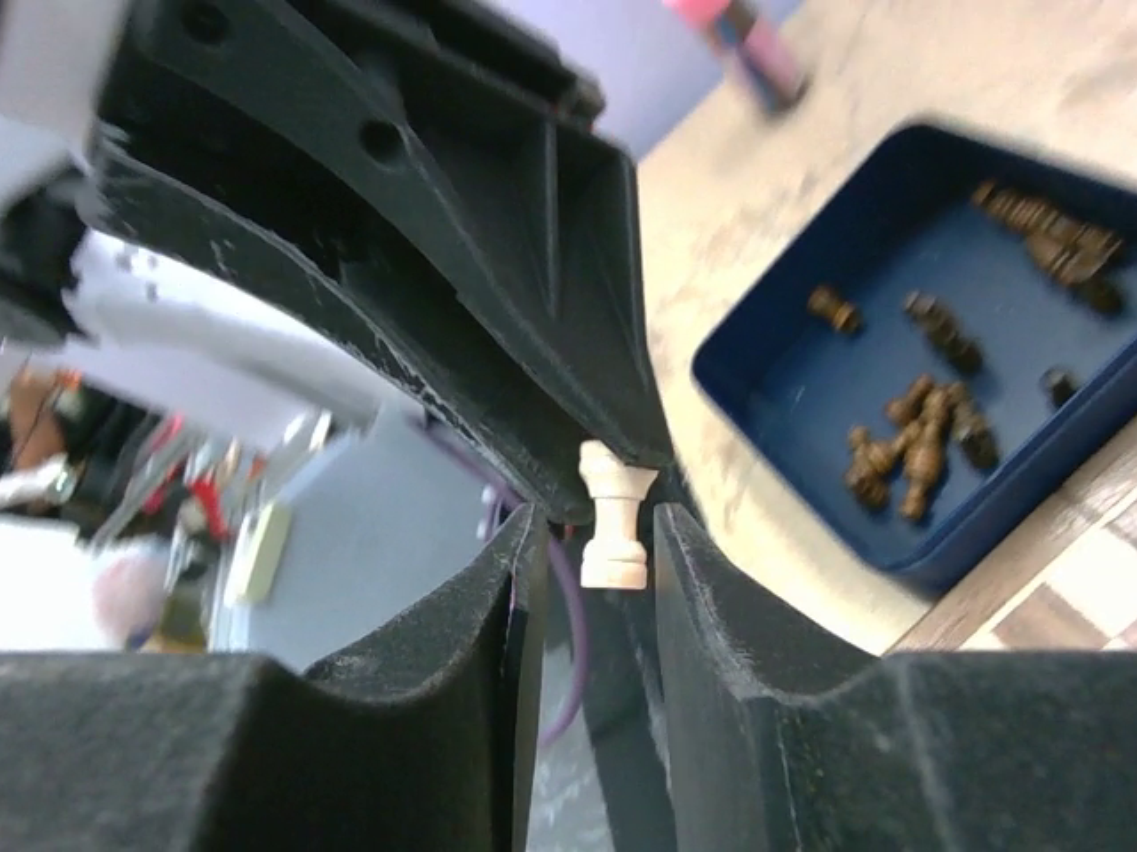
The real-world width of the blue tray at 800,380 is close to 7.8 inches.
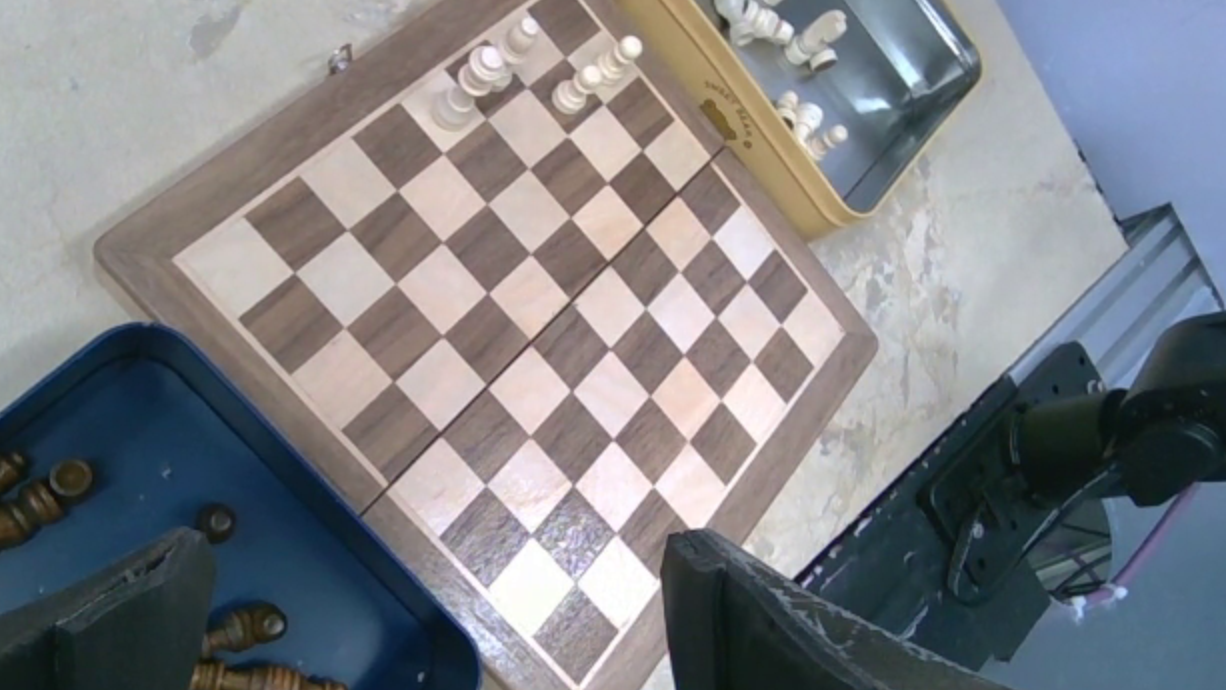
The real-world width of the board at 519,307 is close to 11.1 inches.
